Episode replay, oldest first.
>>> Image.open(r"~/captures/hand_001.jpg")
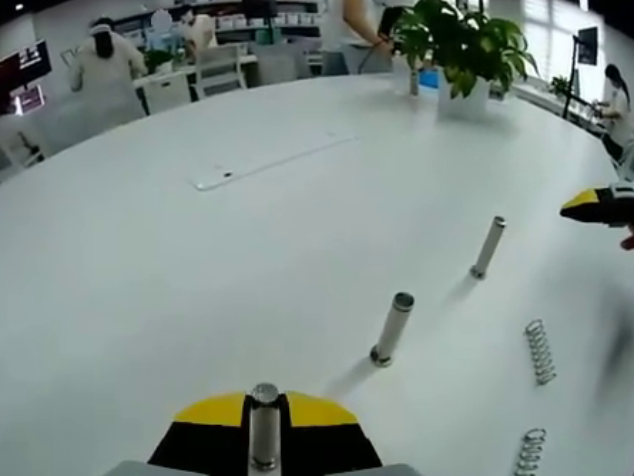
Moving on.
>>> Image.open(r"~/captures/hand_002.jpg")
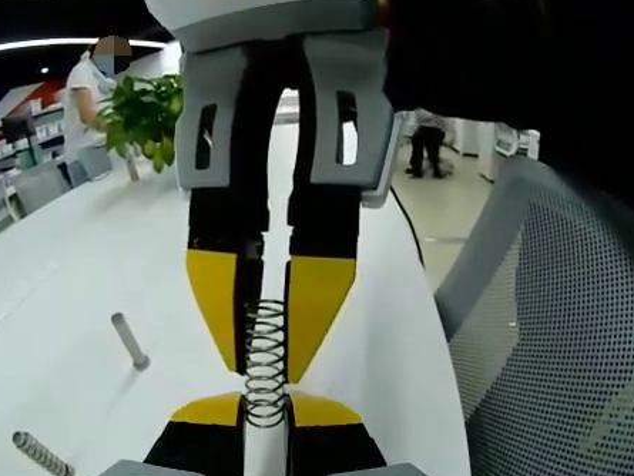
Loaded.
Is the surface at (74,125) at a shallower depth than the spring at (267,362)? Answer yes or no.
No
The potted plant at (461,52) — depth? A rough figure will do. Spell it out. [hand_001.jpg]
Fifty-six centimetres
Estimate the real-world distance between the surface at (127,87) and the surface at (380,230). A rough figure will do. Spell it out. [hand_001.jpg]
One hundred twenty-one centimetres
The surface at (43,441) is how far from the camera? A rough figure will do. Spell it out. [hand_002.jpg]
Twelve centimetres
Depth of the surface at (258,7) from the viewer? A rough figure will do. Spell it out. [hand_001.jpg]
Three hundred six centimetres
